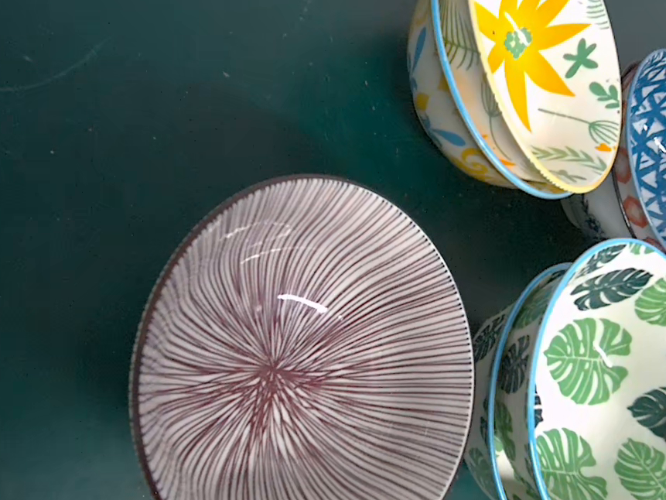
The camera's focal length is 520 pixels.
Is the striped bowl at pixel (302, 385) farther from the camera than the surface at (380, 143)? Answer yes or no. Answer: No.
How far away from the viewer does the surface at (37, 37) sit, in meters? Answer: Approximately 0.183 meters.
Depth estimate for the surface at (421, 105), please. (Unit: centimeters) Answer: Approximately 23.1 centimeters.
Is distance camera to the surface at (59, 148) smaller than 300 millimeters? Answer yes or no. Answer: Yes.
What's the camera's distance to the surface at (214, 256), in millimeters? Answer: Approximately 157 millimeters.
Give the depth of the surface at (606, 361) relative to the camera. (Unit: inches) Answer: Approximately 9.5 inches.
